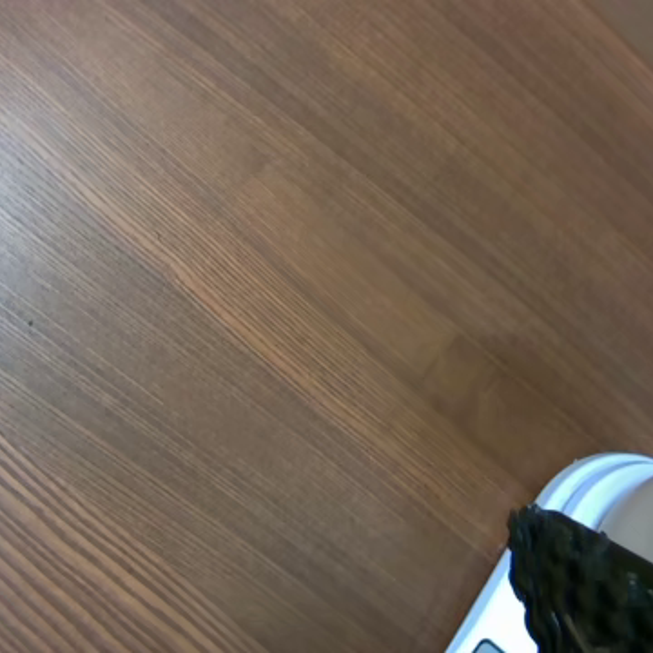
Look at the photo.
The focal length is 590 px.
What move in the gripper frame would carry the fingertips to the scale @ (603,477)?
212 mm to the right, then 164 mm down, then 206 mm forward
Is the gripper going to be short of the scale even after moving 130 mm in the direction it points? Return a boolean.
True
